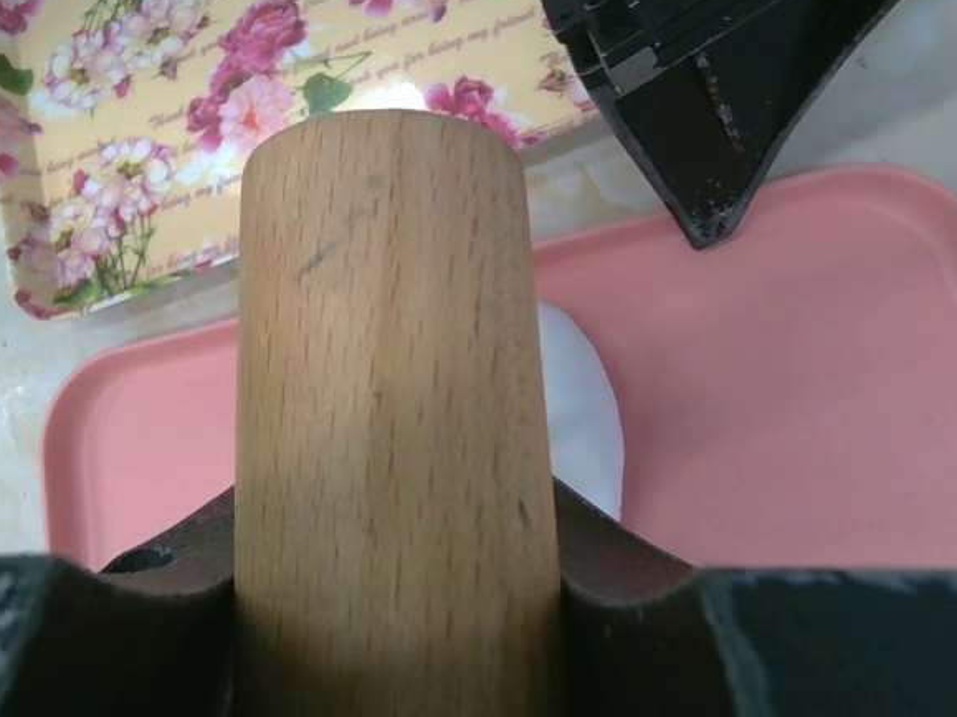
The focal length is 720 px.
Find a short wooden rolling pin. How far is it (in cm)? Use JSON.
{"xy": [397, 370], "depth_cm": 7.1}
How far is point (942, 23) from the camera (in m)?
0.22
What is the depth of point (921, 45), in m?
0.22
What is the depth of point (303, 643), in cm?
6.5
